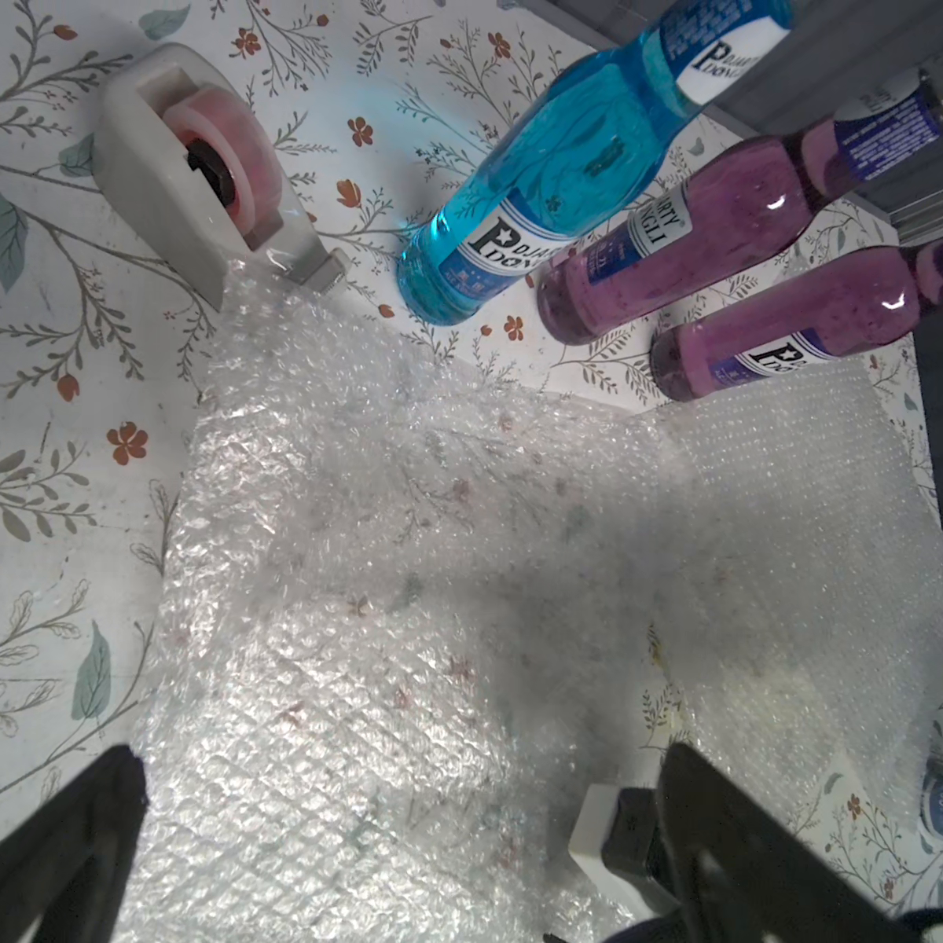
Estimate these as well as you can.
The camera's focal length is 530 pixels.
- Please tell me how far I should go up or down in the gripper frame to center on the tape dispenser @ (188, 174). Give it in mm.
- 92mm up.
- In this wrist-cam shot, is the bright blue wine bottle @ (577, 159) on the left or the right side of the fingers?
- Right.
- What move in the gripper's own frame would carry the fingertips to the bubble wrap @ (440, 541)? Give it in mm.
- 25mm right, 79mm down, 185mm forward.
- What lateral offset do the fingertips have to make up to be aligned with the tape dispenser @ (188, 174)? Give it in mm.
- 83mm left.
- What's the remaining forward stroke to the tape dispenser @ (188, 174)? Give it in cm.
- About 17.7cm.
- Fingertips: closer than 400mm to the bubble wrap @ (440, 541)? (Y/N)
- Y.
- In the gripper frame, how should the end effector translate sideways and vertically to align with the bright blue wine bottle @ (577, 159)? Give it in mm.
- 68mm right, 96mm up.
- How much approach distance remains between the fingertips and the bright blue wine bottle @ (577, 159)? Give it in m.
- About 0.164m.
